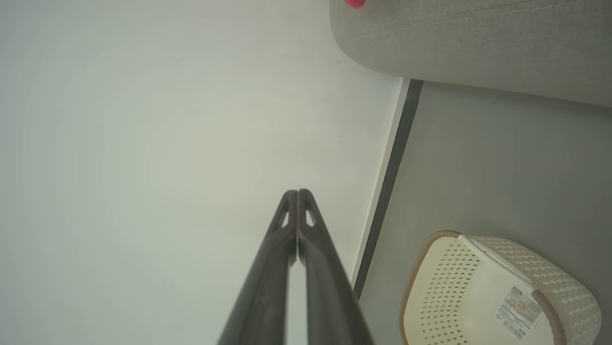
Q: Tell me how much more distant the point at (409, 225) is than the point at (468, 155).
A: The point at (409, 225) is 16.8 cm farther back.
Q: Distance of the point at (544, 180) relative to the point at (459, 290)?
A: That's roughly 26.5 cm.
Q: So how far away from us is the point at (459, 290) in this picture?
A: I'd say 48.9 cm.
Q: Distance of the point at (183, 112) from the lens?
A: Looks like 52.0 cm.
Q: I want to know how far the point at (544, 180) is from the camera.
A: 36.5 cm from the camera.
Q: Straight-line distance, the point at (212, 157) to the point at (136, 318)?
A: Straight line: 61.6 cm.
